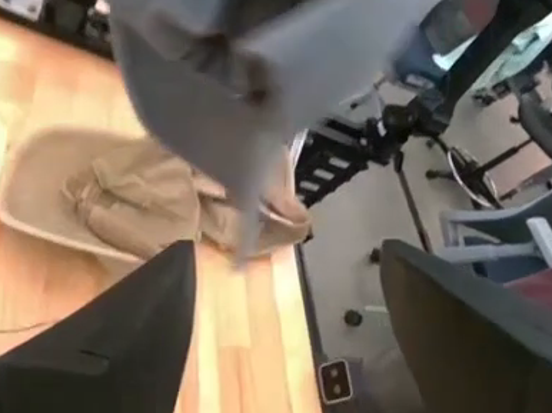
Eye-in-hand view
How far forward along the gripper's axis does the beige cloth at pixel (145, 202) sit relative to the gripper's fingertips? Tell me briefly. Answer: Something like 38.8 centimetres.
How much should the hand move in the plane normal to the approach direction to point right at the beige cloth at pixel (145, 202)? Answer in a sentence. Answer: The gripper should go 11.9 centimetres to the left and 15.6 centimetres down.
